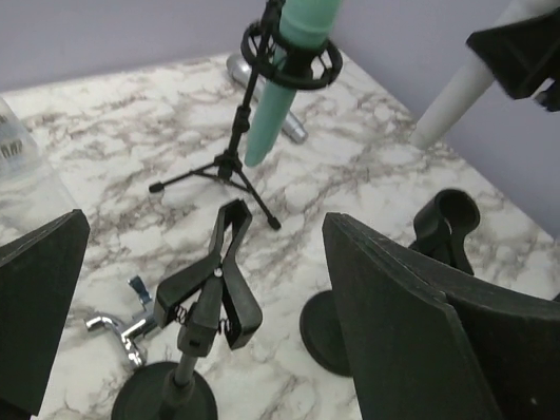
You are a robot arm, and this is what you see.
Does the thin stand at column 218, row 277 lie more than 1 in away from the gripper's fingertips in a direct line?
Yes
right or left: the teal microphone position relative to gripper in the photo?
Right
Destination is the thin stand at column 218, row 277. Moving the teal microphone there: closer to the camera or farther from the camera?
Closer
